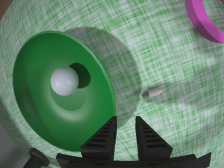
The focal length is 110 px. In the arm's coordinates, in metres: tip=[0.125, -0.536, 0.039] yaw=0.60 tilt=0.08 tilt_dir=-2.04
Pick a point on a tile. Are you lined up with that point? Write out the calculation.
Tile: at (201, 163)
Going straight down, the gripper lands at: (128, 99)
Gap right in the picture ≈ 0.220 m
Gap up in the picture ≈ -0.205 m
Picture right, in the arm's axes = (cos(yaw), sin(yaw)) = (cos(0.60), sin(0.60)) = (0.825, 0.565)
Picture up, in the arm's axes = (-sin(yaw), cos(yaw)) = (-0.565, 0.825)
Move = gap right × picture right + gap up × picture up = 0.220 × (0.825, 0.565) + (-0.205) × (-0.565, 0.825) = (0.297, -0.045) m
New position = tip + move = (0.125, -0.536) + (0.297, -0.045) = (0.422, -0.581) m
Length of the move = √(0.297² + (-0.045)²) = 0.300 m
Lined up (within 0.02 m)? 0.300 ≥ 0.02, so no
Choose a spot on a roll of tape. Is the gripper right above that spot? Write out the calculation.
Roll of tape: at (209, 28)
Going straight down, the gripper lands at: (128, 99)
Gap right in the picture ≈ 0.115 m
Gap up in the picture ≈ 0.121 m
Picture right, in the arm's axes = (cos(yaw), sin(yaw)) = (cos(0.60), sin(0.60)) = (0.825, 0.565)
Picture up, in the arm's axes = (-sin(yaw), cos(yaw)) = (-0.565, 0.825)
Move = gap right × picture right + gap up × picture up = 0.115 × (0.825, 0.565) + 0.121 × (-0.565, 0.825) = (0.027, 0.165) m
New position = tip + move = (0.125, -0.536) + (0.027, 0.165) = (0.152, -0.371) m
Length of the move = √(0.027² + 0.165²) = 0.167 m
Lined up (within 0.02 m)? 0.167 ≥ 0.02, so no
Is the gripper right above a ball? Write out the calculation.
Ball: at (64, 81)
Going straight down, the gripper lands at: (128, 99)
Gap right in the picture ≈ -0.082 m
Gap up in the picture ≈ 0.044 m
Picture right, in the arm's axes = (cos(yaw), sin(yaw)) = (cos(0.60), sin(0.60)) = (0.825, 0.565)
Picture up, in the arm's axes = (-sin(yaw), cos(yaw)) = (-0.565, 0.825)
Move = gap right × picture right + gap up × picture up = -0.082 × (0.825, 0.565) + 0.044 × (-0.565, 0.825) = (-0.093, -0.010) m
New position = tip + move = (0.125, -0.536) + (-0.093, -0.010) = (0.032, -0.546) m
Length of the move = √((-0.093)² + (-0.010)²) = 0.094 m
Lined up (within 0.02 m)? 0.094 ≥ 0.02, so no
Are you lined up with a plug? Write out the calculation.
Plug: at (152, 92)
Going straight down, the gripper lands at: (128, 99)
Gap right in the picture ≈ 0.036 m
Gap up in the picture ≈ 0.018 m
Picture right, in the arm's axes = (cos(yaw), sin(yaw)) = (cos(0.60), sin(0.60)) = (0.825, 0.565)
Picture up, in the arm's axes = (-sin(yaw), cos(yaw)) = (-0.565, 0.825)
Move = gap right × picture right + gap up × picture up = 0.036 × (0.825, 0.565) + 0.018 × (-0.565, 0.825) = (0.020, 0.035) m
New position = tip + move = (0.125, -0.536) + (0.020, 0.035) = (0.145, -0.501) m
Length of the move = √(0.020² + 0.035²) = 0.040 m
Lined up (within 0.02 m)? 0.040 ≥ 0.02, so no
